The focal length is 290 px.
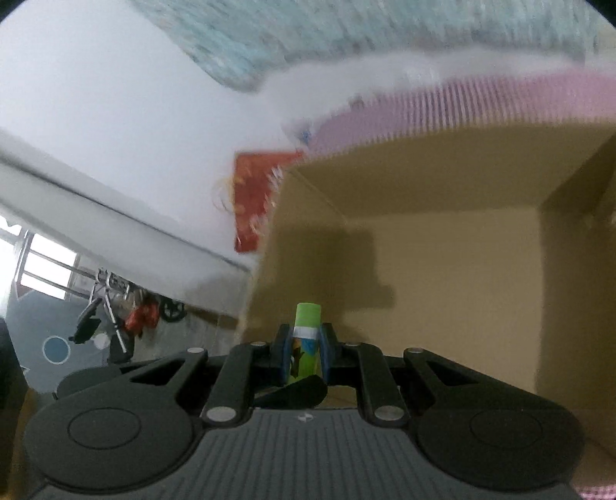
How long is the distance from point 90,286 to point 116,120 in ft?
5.03

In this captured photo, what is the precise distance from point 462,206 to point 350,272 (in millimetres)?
147

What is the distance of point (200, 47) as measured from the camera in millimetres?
686

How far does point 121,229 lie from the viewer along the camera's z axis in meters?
0.75

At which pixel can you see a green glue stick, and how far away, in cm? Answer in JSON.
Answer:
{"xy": [306, 339], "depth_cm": 12.0}

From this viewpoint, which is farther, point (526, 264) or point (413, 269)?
point (413, 269)

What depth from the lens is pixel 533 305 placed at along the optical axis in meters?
0.19

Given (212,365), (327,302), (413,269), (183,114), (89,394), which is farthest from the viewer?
(183,114)

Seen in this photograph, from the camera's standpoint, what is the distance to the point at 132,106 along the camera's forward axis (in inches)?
22.88

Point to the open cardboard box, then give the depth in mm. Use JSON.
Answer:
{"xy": [443, 262], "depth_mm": 264}

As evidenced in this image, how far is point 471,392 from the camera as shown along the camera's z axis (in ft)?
0.20

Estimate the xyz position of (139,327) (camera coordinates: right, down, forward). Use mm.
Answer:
(-1021, 400, 1520)

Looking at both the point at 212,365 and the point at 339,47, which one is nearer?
the point at 212,365

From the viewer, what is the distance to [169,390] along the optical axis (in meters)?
0.06

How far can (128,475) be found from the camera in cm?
3.3

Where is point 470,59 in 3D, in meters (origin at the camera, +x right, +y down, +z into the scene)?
(0.460, -0.569, 0.551)

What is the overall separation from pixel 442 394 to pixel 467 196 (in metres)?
0.25

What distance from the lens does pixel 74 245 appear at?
0.63 m
